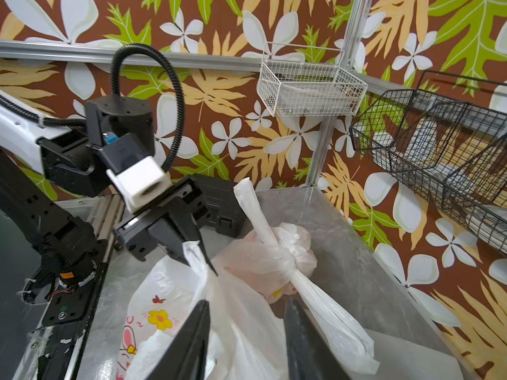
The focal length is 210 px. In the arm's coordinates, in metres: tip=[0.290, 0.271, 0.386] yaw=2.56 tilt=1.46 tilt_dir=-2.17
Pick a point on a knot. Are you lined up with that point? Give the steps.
Knot: pixel (285, 260)
Going straight down, the gripper lands: below the picture
Offset right in the picture ≈ 0.087 m
Offset up in the picture ≈ 0.206 m
Picture right, in the arm's axes = (cos(yaw), sin(yaw)) = (cos(2.56), sin(2.56)) = (-0.836, 0.549)
Picture up, in the arm's axes = (-sin(yaw), cos(yaw)) = (-0.549, -0.836)
Move = offset right · picture right + offset up · picture up = 0.087 · (-0.836, 0.549) + 0.206 · (-0.549, -0.836) = (-0.186, -0.124) m
Target = tip + move = (0.290, 0.271) + (-0.186, -0.124) = (0.104, 0.147) m
Length of the move = √((-0.186)² + (-0.124)²) = 0.224 m
Lined up (within 0.02 m)? 0.224 ≥ 0.02, so no
